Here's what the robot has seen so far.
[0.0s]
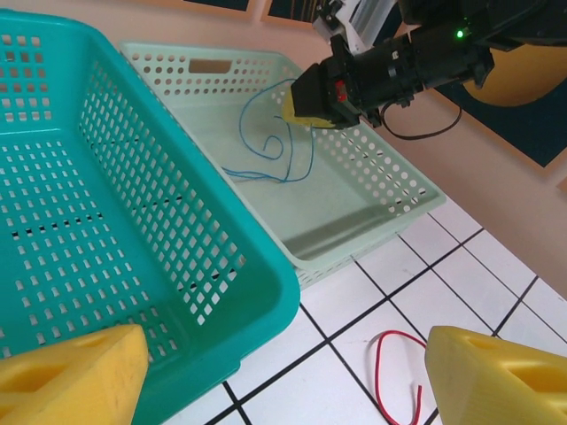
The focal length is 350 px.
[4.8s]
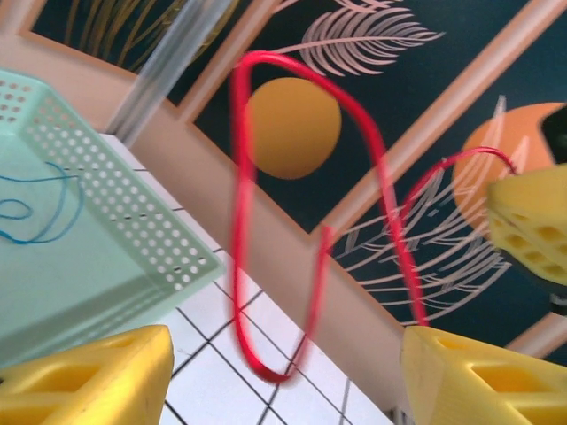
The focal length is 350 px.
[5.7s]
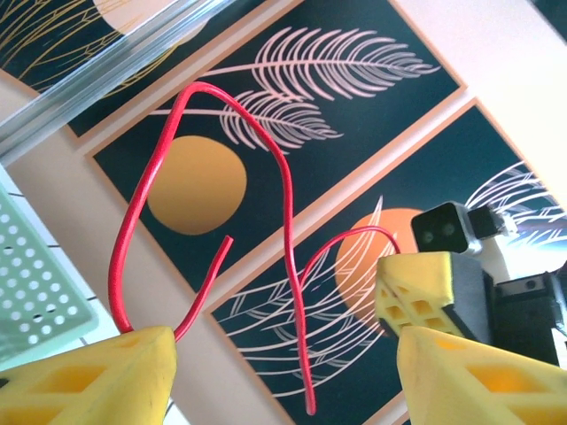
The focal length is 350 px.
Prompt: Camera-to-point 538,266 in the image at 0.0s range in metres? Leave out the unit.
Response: 0.564

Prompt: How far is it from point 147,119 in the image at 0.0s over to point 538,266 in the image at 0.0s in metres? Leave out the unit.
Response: 0.618

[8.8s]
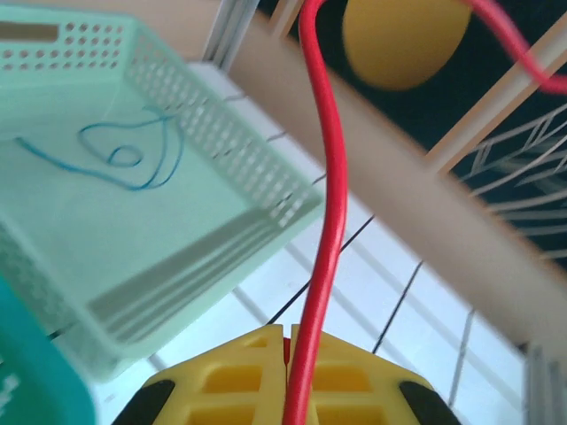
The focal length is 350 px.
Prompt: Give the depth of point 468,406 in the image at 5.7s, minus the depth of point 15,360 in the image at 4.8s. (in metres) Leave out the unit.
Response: -0.194

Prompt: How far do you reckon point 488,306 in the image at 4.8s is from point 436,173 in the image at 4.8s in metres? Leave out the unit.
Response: 0.227

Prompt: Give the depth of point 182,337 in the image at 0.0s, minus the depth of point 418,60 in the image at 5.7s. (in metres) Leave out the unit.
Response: -0.380

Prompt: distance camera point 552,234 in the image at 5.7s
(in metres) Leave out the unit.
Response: 0.620

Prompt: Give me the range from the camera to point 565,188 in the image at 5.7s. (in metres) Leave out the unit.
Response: 0.626

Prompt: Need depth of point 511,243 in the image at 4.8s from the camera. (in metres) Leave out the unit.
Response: 0.178

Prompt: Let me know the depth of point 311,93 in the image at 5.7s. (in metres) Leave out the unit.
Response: 0.637

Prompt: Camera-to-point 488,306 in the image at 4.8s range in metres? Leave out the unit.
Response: 0.553

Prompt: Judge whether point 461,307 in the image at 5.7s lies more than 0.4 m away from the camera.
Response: no

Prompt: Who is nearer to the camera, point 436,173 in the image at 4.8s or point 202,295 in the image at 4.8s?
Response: point 202,295 in the image at 4.8s

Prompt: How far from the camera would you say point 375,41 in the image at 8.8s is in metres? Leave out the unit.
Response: 0.524

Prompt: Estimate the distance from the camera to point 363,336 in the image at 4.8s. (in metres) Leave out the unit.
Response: 0.614

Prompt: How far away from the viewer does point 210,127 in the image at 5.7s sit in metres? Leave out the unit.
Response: 0.631

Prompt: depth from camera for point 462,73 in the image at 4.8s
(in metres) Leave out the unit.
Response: 0.529

